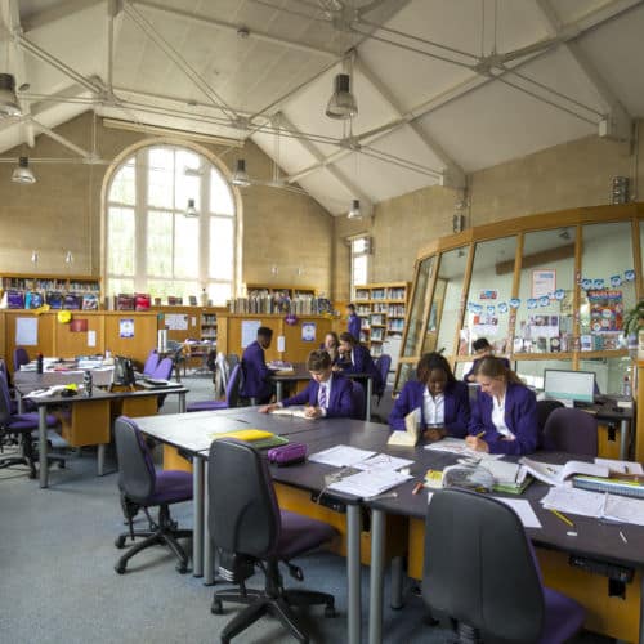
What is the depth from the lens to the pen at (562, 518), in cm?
201.0
